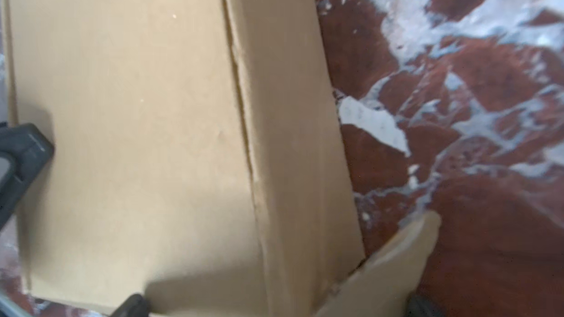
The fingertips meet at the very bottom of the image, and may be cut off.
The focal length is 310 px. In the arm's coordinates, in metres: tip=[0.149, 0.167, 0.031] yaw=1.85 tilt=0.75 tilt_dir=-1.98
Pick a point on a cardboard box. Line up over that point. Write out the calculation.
Cardboard box: at (191, 201)
Spot straight below the gripper: (275, 307)
Error right in the image ≈ -0.012 m
Error up in the image ≈ 0.033 m
Image right, in the arm's axes = (cos(yaw), sin(yaw)) = (cos(1.85), sin(1.85)) = (-0.276, 0.961)
Image up, in the arm's axes = (-sin(yaw), cos(yaw)) = (-0.961, -0.276)
Move = error right × image right + error up × image up = -0.012 × (-0.276, 0.961) + 0.033 × (-0.961, -0.276) = (-0.028, -0.021) m
Target = tip + move = (0.149, 0.167) + (-0.028, -0.021) = (0.121, 0.146) m
Distance to move = √((-0.028)² + (-0.021)²) = 0.035 m
Already lined up (within 0.02 m)? 0.035 ≥ 0.02, so no
